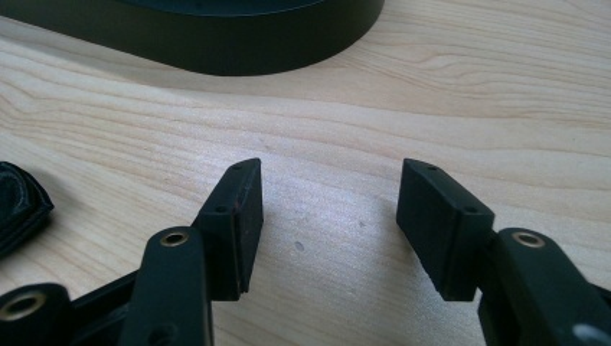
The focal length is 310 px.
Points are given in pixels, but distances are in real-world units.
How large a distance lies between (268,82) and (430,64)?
77 millimetres

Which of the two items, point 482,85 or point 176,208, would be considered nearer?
point 176,208

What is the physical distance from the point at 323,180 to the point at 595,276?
9.3 cm

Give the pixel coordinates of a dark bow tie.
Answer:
(18, 206)

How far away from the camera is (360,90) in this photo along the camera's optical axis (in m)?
0.139

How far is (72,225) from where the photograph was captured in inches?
4.25

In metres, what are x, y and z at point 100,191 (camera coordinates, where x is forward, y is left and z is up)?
(0.114, 0.075, -0.007)

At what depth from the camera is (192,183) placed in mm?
116

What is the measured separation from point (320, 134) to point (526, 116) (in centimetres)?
8.9

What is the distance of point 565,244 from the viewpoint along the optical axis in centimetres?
10.5

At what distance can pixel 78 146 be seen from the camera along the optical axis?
124 millimetres

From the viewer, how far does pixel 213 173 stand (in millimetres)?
118

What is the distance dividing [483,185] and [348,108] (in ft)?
0.198

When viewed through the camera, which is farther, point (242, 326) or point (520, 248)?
point (242, 326)

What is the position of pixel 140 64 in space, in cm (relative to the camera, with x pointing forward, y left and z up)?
(14.7, 7.8, 5.1)

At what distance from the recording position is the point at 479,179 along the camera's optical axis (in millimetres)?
117

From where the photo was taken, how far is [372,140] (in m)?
0.126

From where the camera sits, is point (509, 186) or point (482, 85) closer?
point (509, 186)
